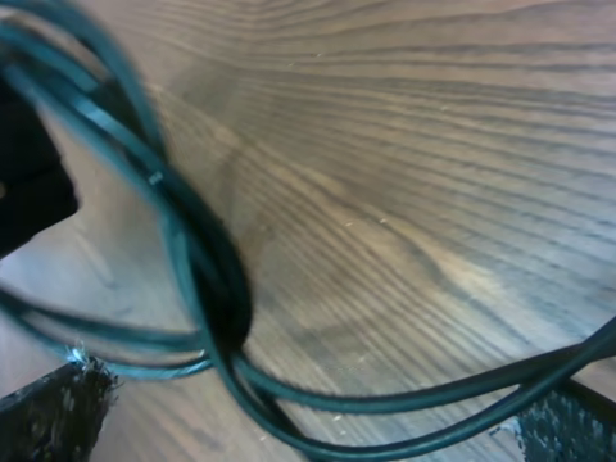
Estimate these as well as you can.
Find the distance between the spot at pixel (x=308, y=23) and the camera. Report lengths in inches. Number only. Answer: 10.3
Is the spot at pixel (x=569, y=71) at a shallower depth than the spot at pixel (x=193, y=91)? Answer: yes
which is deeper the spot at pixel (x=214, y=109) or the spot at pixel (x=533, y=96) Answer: spot at pixel (x=214, y=109)
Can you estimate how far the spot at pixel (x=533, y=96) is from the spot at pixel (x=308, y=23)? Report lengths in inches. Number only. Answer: 6.0
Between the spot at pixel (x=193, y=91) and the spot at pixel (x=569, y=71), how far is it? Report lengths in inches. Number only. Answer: 10.6
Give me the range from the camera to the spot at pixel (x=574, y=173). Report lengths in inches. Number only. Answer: 5.8
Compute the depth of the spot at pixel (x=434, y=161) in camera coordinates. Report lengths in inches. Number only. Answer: 7.3
